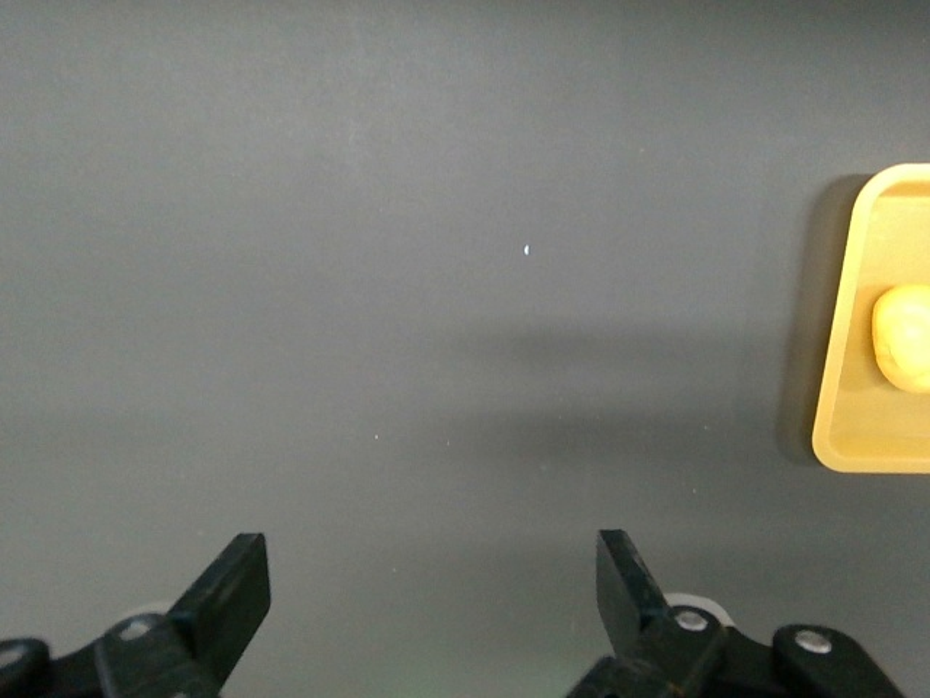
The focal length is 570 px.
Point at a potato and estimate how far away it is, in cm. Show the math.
Position in the image: (906, 335)
Opposite edges: (900, 285), (900, 388)
Span in the image = 388 − 285 = 103 px
Actual span ≈ 8.6 cm
Depth = focal length × actual span / span in the image = 570 × 8.6 / 103 = 47.6 cm
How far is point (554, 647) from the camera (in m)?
0.591
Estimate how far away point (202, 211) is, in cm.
47.6
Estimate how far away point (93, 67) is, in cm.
44.8
